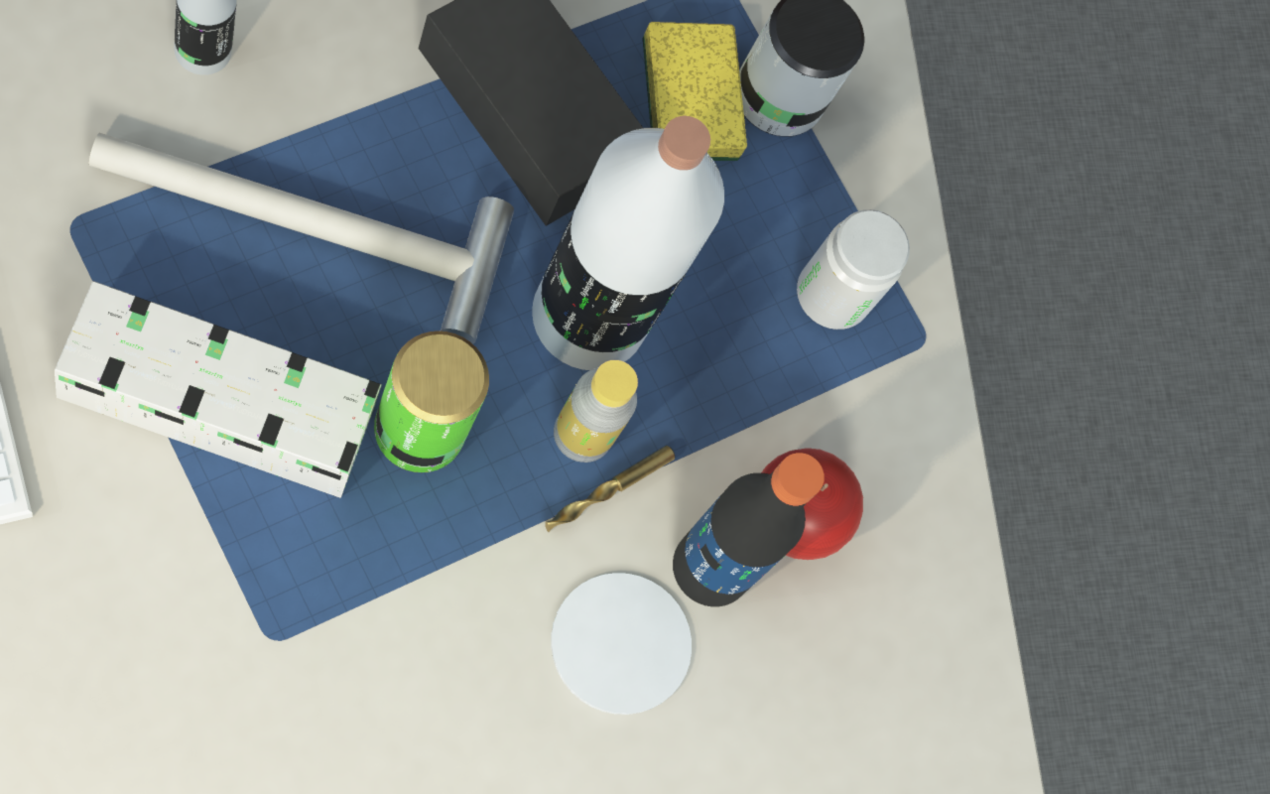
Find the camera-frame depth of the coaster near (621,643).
5.3 ft
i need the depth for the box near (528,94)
5.5 ft
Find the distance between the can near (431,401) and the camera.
4.9 ft
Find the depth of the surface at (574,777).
5.1 ft
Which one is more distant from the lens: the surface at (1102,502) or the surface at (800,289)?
the surface at (1102,502)
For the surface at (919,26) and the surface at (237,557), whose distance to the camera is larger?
the surface at (919,26)
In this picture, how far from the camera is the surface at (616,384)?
5.1 ft
